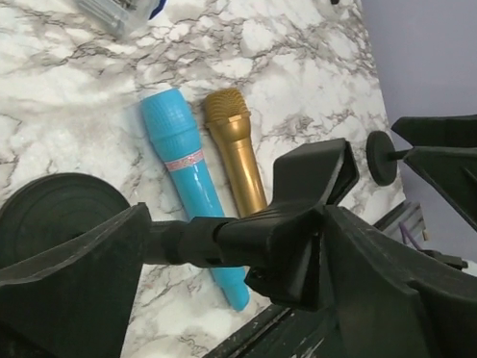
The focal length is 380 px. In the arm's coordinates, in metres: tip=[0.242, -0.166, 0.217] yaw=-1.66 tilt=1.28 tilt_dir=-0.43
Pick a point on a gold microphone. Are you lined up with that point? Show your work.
Gold microphone: pixel (228, 120)
Where the gripper would land if lowered straight down: (239, 215)
Offset right in the picture ≈ 0.141 m (measured parallel to the ground, though from here the point appears left of the landing spot)
Offset up in the picture ≈ 0.125 m
Picture right, in the arm's axes = (cos(yaw), sin(yaw)) = (cos(-1.66), sin(-1.66)) = (-0.089, -0.996)
Picture up, in the arm's axes = (-sin(yaw), cos(yaw)) = (0.996, -0.089)
Move = offset right · picture right + offset up · picture up = 0.141 · (-0.089, -0.996) + 0.125 · (0.996, -0.089) = (0.112, -0.152) m
Goal = tip + move = (0.242, -0.166) + (0.112, -0.152) = (0.354, -0.318) m
Distance to move = √(0.112² + (-0.152)²) = 0.189 m
Lined up (within 0.02 m)? 0.189 ≥ 0.02, so no
